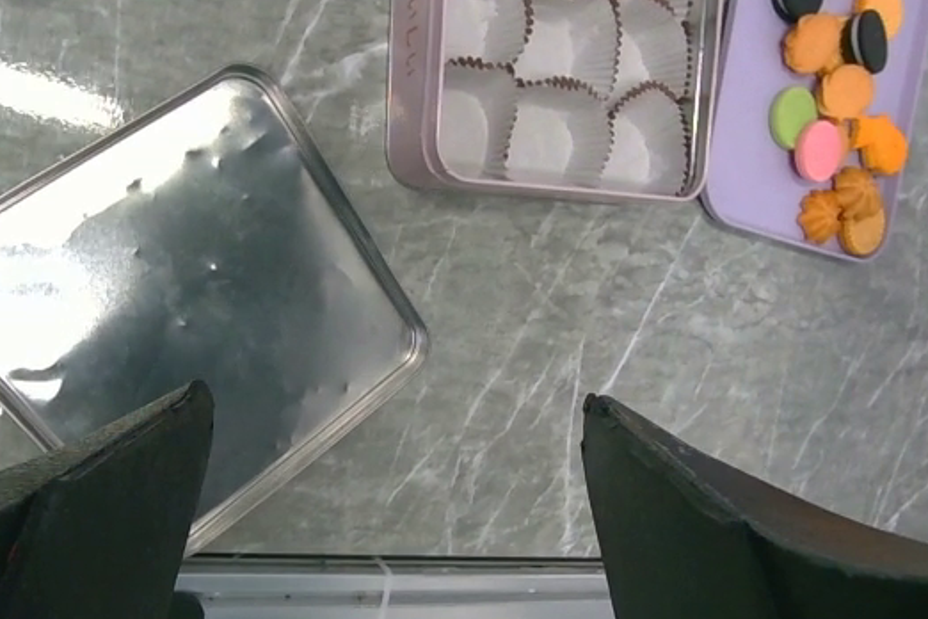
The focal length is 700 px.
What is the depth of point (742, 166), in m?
0.495
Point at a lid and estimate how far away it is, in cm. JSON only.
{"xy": [160, 301], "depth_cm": 33.4}
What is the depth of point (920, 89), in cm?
58.5
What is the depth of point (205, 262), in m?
0.341
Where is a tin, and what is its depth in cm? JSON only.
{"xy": [411, 52], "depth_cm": 35.0}
